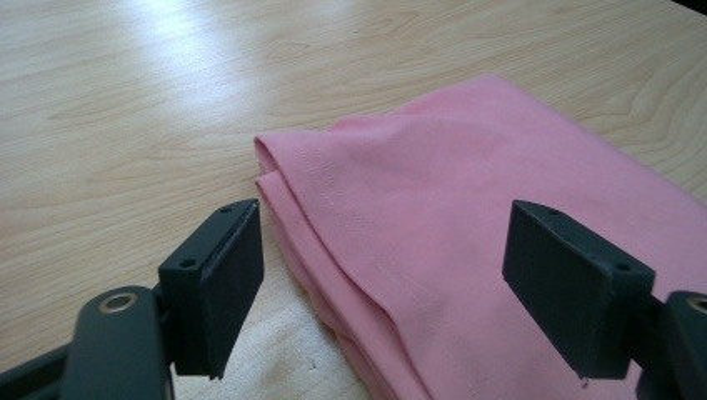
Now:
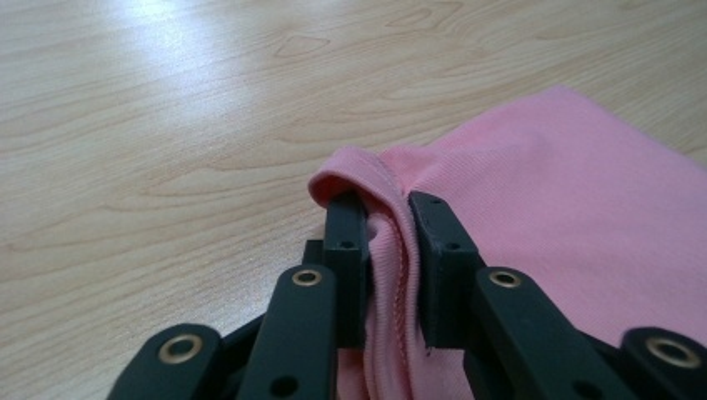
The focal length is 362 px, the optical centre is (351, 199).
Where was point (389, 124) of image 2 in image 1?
[348, 102]
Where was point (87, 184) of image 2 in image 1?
[134, 143]
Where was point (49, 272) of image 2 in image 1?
[113, 194]
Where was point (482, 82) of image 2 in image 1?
[425, 72]
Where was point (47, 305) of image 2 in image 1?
[113, 212]
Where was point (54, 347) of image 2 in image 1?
[119, 234]
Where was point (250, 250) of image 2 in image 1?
[243, 182]
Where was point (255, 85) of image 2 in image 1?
[251, 78]
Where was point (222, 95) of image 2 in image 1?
[227, 85]
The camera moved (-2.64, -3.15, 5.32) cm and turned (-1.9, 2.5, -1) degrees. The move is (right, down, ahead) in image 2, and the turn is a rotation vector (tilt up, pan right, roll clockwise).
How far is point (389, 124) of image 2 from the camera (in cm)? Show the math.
In image 1: (348, 102)
Lens distortion: small
With the camera's turn undone = (348, 102) rotated by (1.9, -2.5, 1) degrees = (334, 89)
Disparity in x = 334 - 389 = -55 px
Pixels from centre = 334 - 351 = -17 px
Depth = (focal length * move right - pixels from centre * move ahead) / disparity = (362 * (-2.64) - (-17) * 5.32) / (-55) = (-955.68 - (-90.44)) / (-55) = -865.24 / (-55) = 15.7 cm
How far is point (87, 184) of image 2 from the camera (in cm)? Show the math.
In image 1: (134, 143)
Lens distortion: small
With the camera's turn undone = (134, 143) rotated by (1.9, -2.5, 1) degrees = (112, 125)
Disparity in y = 125 - 184 = -59 px
Pixels from centre = 125 - 199 = -74 px
Depth = (focal length * move down - pixels from centre * move ahead) / disparity = (362 * (-3.15) - (-74) * 5.32) / (-59) = (-1140.3 - (-393.68)) / (-59) = -746.62 / (-59) = 12.7 cm
